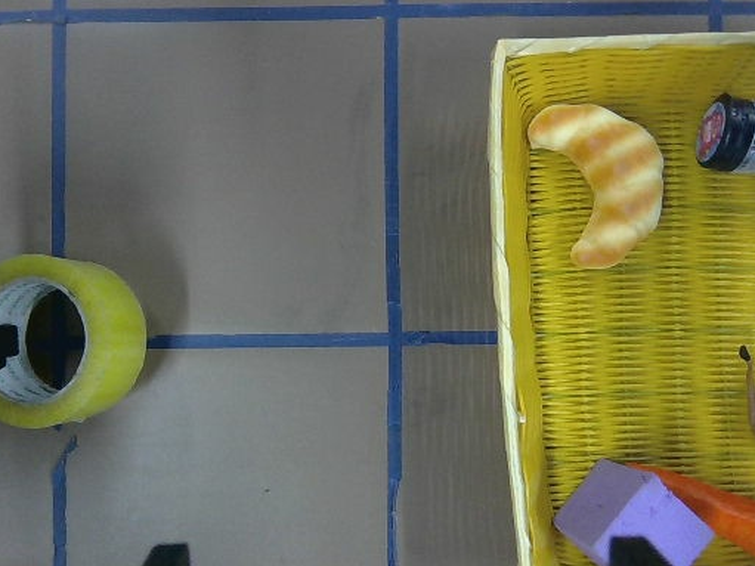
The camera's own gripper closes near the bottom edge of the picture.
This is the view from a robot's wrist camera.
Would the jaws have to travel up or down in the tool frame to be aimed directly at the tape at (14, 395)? Down
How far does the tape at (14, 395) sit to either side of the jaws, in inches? Left: 9.2 in
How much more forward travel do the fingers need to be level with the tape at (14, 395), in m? About 0.292 m
